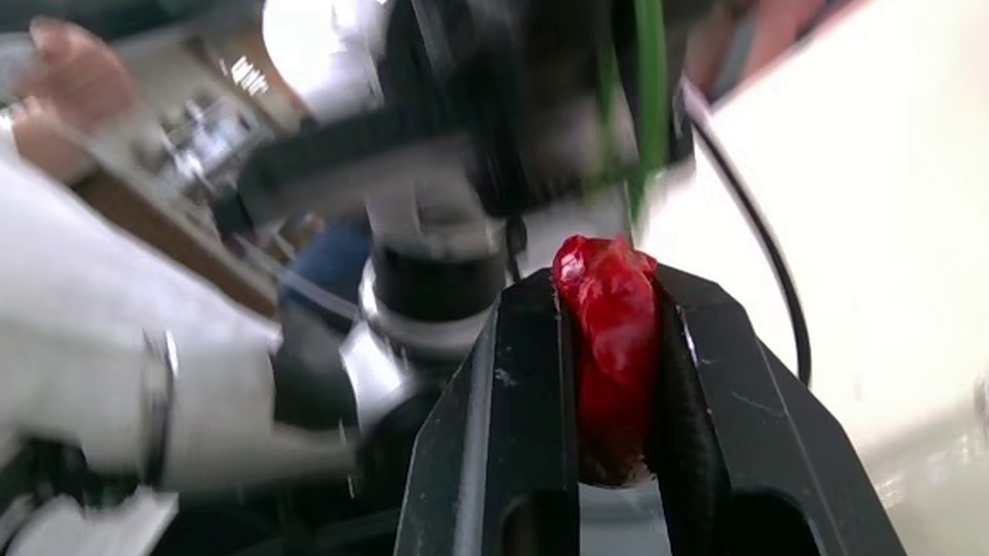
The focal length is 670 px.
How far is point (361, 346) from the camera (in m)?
0.306
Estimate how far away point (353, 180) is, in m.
0.119
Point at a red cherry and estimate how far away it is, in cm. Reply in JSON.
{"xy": [606, 310], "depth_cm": 7.5}
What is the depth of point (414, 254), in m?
0.252
